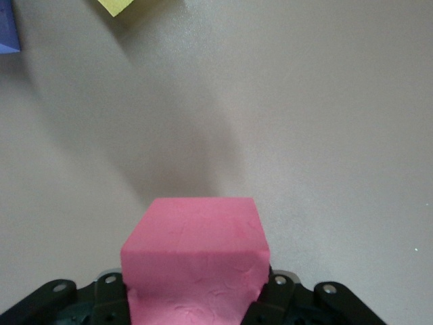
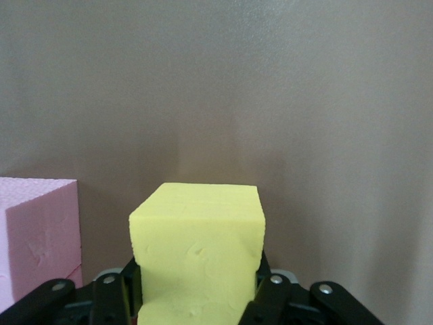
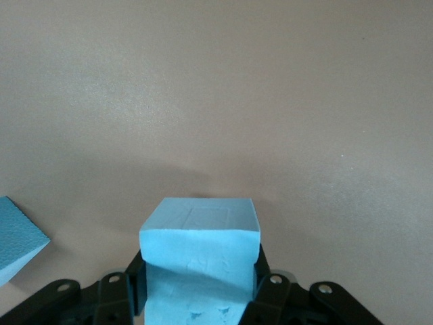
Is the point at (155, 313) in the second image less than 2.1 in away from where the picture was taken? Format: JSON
{"value": false}
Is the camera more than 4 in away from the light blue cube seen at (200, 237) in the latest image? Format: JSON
{"value": true}
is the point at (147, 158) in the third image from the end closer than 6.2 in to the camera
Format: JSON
{"value": false}
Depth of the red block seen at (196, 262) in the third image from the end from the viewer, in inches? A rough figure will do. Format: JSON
{"value_in": 4}
